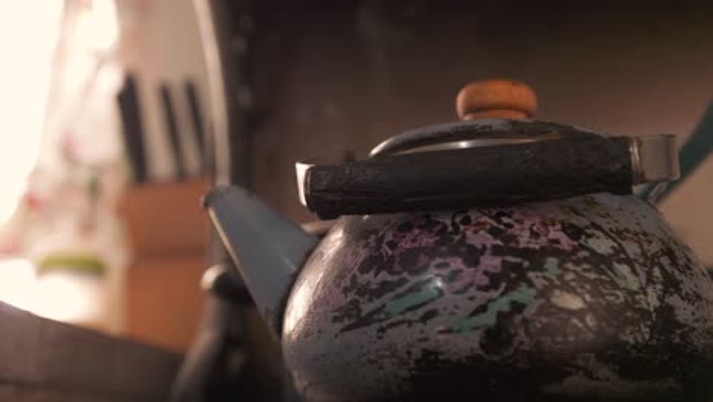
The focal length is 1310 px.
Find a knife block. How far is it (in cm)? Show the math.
Position in the image: (165, 261)
Opposite edges: (163, 346), (166, 183)
Apparent size = √((166 − 163)² + (346 − 183)²) = 163 px
Physical size ≈ 14.2 cm
Distance from the camera = focal length × physical size / apparent size = 1310 × 14.2 / 163 = 114.1 cm
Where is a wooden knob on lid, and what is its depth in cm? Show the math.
Position in the image: (495, 99)
Opposite edges: (456, 101), (537, 99)
Apparent size = √((537 − 456)² + (101 − 99)²) = 81 px
Physical size ≈ 3.7 cm
Distance from the camera = focal length × physical size / apparent size = 1310 × 3.7 / 81 = 59.8 cm
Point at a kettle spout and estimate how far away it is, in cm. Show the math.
Position in the image: (259, 247)
Opposite edges: (229, 188), (281, 334)
Apparent size = √((281 − 229)² + (334 − 188)²) = 155 px
Physical size ≈ 7.2 cm
Distance from the camera = focal length × physical size / apparent size = 1310 × 7.2 / 155 = 60.9 cm
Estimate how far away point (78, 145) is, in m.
1.35
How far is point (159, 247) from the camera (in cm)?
115.5
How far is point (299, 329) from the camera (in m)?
0.56
